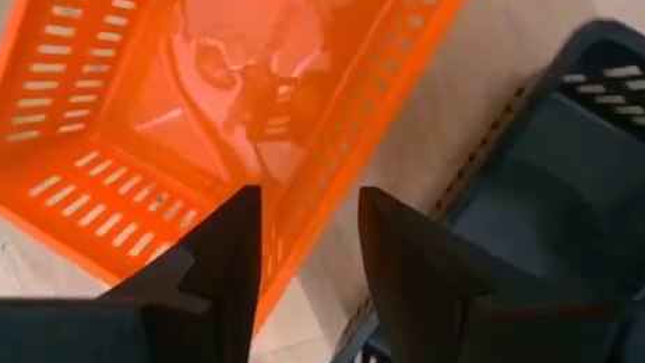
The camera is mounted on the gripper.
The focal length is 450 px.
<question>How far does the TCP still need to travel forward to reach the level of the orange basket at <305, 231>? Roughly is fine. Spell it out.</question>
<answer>two centimetres</answer>
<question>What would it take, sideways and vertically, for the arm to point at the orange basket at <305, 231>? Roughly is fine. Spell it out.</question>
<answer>left: zero centimetres / down: two centimetres</answer>
